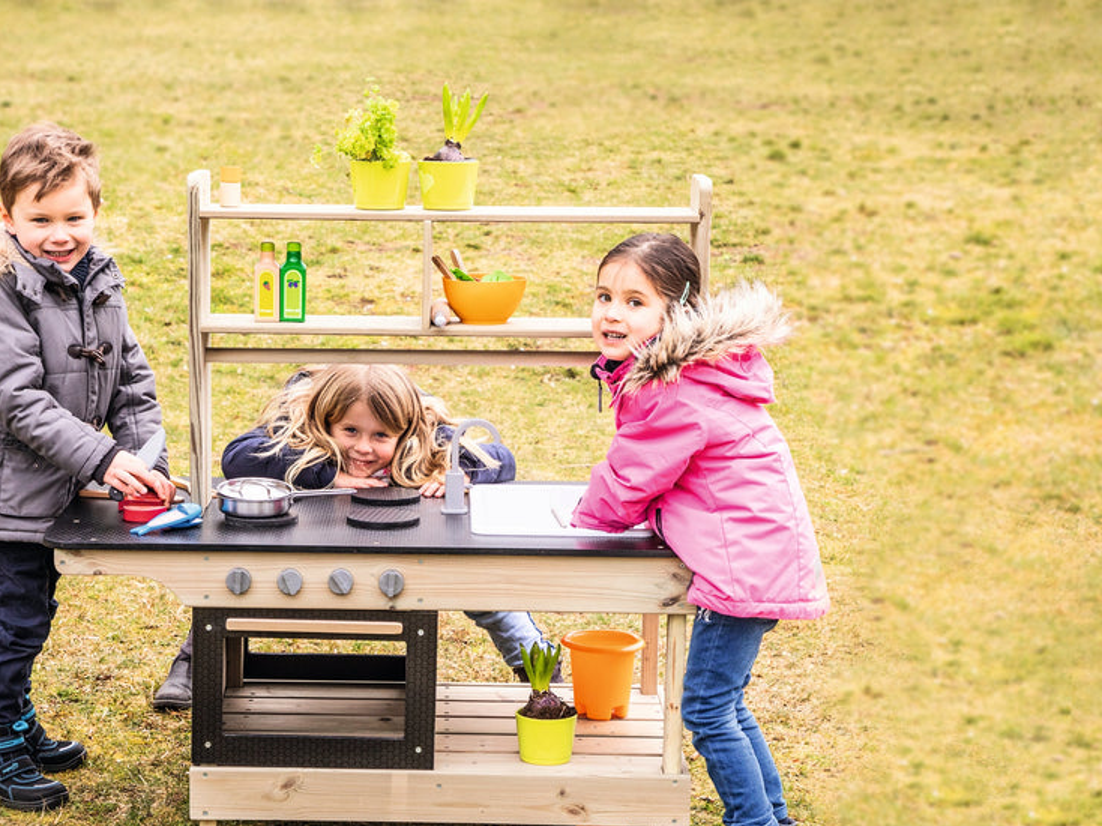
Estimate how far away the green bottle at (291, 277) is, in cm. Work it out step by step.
Edges: (293, 241), (292, 322)
Real size ≈ 21.5 cm
Apparent size = √((293 - 292)² + (322 - 241)²) = 81 px
Focal length ≈ 1630 px
Distance from the camera = focal length × real size / apparent size = 1630 × 21.5 / 81 = 432.7 cm
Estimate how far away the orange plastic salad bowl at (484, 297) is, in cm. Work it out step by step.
Edges: (442, 286), (525, 286)
Real size ≈ 22.1 cm
Apparent size = 525 - 442 = 83 px
Distance from the camera = focal length × real size / apparent size = 1630 × 22.1 / 83 = 434.0 cm
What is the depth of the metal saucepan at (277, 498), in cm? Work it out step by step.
Edges: (215, 491), (354, 491)
Real size ≈ 33.5 cm
Apparent size = 354 - 215 = 139 px
Distance from the camera = focal length × real size / apparent size = 1630 × 33.5 / 139 = 392.8 cm
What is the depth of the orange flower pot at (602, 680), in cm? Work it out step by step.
Edges: (602, 629), (602, 720)
Real size ≈ 24.0 cm
Apparent size = 720 - 629 = 91 px
Distance from the camera = focal length × real size / apparent size = 1630 × 24.0 / 91 = 429.9 cm
